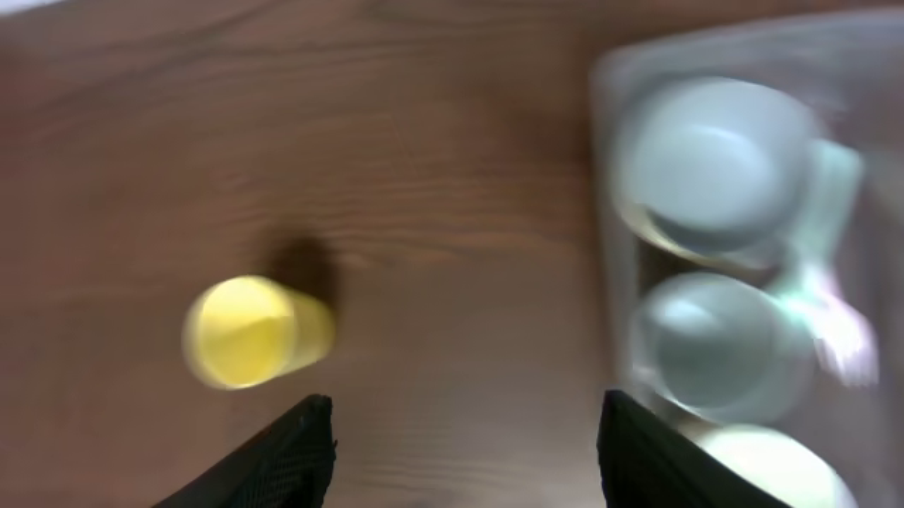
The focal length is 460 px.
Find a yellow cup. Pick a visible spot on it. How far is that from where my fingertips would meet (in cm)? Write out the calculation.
Where the fingertips would meet: at (451, 417), depth ≈ 9.5 cm
Yellow cup: at (254, 329), depth ≈ 35.9 cm
Ahead = object depth - fingertip depth = 35.9 - 9.5 = 26.4 cm
Right of the fingertips ≈ -15.8 cm
Down from the fingertips ≈ 2.5 cm
Total distance = √(ahead² + right² + down²) = √(26.4² + (-15.8)² + 2.5²) = 30.9 cm
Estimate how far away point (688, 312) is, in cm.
28.1
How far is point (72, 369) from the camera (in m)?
0.445
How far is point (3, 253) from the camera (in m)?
0.489
